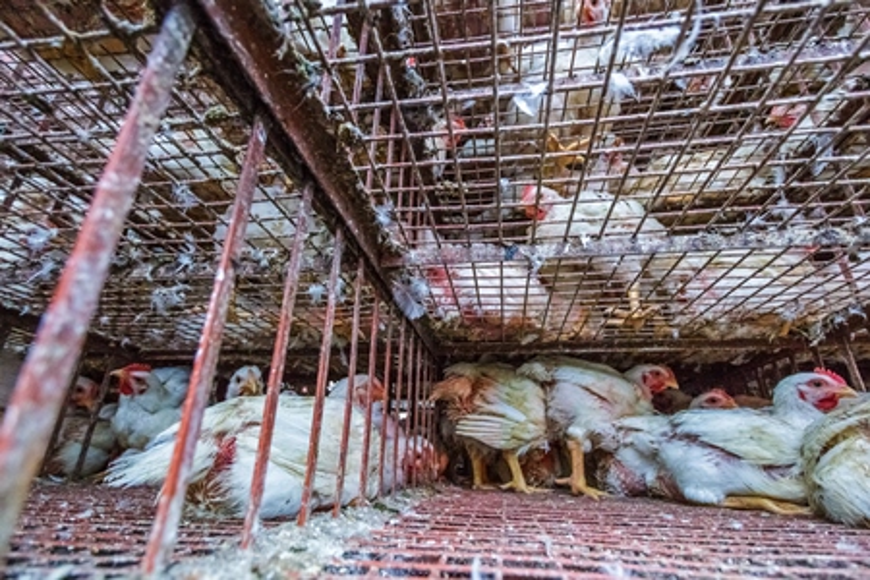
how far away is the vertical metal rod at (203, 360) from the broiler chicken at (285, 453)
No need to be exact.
About 402 mm apart.
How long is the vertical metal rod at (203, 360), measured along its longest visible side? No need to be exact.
About 296 mm.
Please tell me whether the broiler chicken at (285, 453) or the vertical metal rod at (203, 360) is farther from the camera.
That would be the broiler chicken.
